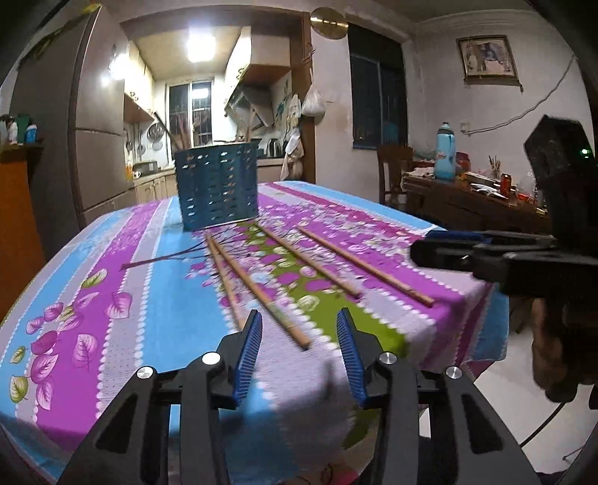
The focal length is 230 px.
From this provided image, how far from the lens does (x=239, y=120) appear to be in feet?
9.42

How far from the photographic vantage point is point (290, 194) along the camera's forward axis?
0.61m

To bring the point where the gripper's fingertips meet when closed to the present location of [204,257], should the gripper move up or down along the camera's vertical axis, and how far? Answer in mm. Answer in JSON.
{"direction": "up", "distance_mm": 31}

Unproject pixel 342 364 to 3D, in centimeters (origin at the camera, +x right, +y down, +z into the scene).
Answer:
(2.8, 6.9, 13.0)

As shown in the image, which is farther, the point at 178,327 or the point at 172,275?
the point at 172,275

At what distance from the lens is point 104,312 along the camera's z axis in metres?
0.16

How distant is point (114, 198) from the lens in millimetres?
863

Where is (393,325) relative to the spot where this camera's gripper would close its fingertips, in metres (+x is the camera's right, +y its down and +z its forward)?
(0.073, 0.019, 0.028)

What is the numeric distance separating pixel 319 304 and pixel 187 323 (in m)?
0.11

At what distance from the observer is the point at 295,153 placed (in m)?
1.59

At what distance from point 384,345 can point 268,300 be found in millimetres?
99

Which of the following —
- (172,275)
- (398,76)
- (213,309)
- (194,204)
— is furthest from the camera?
(398,76)

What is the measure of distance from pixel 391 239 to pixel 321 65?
5.629 feet

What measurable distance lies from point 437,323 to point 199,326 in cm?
18.9

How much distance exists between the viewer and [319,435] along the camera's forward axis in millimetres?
111

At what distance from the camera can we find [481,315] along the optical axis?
22.1 centimetres

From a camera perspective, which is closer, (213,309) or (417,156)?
(213,309)

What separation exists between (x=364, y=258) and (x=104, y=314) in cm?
28.9

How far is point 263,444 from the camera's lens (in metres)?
0.10

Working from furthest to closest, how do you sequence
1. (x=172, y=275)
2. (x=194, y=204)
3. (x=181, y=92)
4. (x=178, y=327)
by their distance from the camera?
(x=181, y=92) → (x=194, y=204) → (x=172, y=275) → (x=178, y=327)

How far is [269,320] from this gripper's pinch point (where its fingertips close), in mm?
48

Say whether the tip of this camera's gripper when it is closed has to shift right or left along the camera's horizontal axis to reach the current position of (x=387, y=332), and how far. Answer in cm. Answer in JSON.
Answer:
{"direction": "right", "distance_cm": 6.5}

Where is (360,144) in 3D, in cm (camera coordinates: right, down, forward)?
(53.5, -94.2, 176.2)

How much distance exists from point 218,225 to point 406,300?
12.37 inches

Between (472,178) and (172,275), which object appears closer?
(172,275)

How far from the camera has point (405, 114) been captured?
1.89 metres

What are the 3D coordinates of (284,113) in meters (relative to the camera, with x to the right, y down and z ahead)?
(-0.129, -1.324, 1.877)
